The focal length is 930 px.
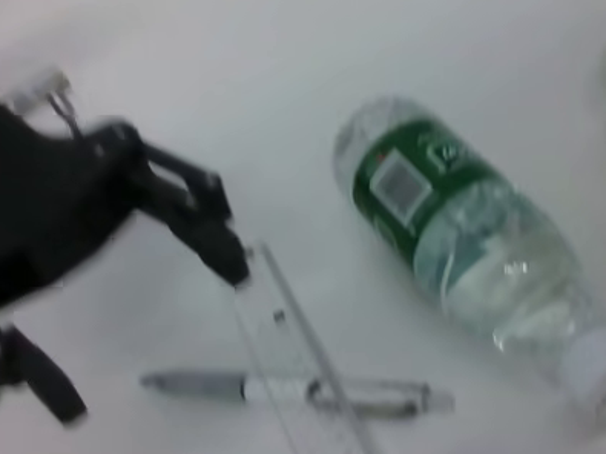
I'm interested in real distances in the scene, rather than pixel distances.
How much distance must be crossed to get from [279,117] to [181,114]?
0.219 feet

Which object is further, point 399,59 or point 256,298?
point 399,59

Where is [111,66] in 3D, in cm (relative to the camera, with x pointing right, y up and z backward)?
(-12.7, 10.7, -63.0)

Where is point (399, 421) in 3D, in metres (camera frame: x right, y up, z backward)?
(0.042, -0.084, -0.401)

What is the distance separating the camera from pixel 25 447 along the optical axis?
44.9 cm

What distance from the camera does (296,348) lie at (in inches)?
17.32

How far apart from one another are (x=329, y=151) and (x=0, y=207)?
0.240 m

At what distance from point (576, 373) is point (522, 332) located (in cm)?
2.8

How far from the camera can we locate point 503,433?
1.261 ft

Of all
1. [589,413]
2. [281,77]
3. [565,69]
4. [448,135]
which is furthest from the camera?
[281,77]

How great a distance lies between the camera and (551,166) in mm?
468

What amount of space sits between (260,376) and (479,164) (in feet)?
0.458

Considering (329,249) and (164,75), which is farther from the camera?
(164,75)

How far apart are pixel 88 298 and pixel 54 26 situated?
263mm

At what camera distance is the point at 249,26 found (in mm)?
616

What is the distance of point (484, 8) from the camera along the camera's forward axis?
0.562 meters

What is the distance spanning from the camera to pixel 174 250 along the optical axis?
505 mm

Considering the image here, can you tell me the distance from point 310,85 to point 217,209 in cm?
25.4

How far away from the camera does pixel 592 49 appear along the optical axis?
1.685ft

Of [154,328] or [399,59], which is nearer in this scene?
[154,328]

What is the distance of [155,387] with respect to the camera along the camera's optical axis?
0.449 meters

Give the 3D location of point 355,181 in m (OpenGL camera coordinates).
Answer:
(0.025, 0.021, -0.437)

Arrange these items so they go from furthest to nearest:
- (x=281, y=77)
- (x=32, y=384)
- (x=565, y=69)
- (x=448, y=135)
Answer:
(x=281, y=77) > (x=565, y=69) > (x=448, y=135) > (x=32, y=384)
